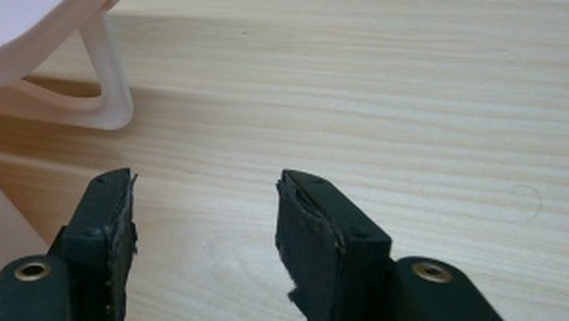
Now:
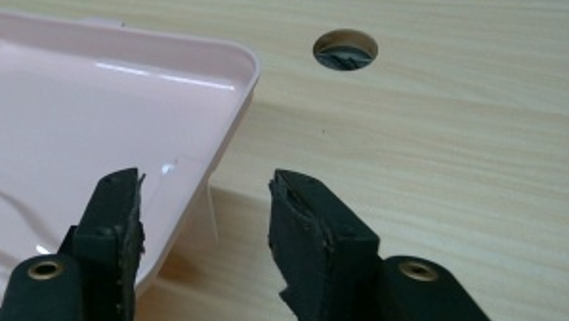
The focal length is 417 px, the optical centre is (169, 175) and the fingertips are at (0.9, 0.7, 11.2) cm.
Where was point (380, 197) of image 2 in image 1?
[299, 78]
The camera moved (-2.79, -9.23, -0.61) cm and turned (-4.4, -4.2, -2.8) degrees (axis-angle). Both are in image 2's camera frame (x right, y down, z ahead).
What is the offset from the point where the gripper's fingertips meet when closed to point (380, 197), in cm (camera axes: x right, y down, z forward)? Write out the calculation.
In image 1: (299, 78)
Lens distortion: small
Without the rotation = (299, 78) rotated by (4.4, 4.2, 2.8) degrees = (342, 48)
Disparity in y = 48 - 197 = -149 px
Pixels from centre = 48 - 175 = -127 px
Depth = (focal length * move down - pixels from centre * move ahead) / disparity = (417 * (-9.23) - (-127) * (-0.61)) / (-149) = (-3848.91 - 77.47) / (-149) = -3926.38 / (-149) = 26.4 cm
Right of the camera = (x - centre x) * depth / focal length = (380 - 169) * 26.4 / 417 = 13.4 cm
Down from the camera = (y - centre y) * depth / focal length = (197 - 175) * 26.4 / 417 = 1.4 cm
Offset = (right, down, depth) - fingertips = (13.4, 1.4, 26.4) - (0.9, 0.7, 11.2) = (12.5, 0.7, 15.2) cm
Between the fingers? no
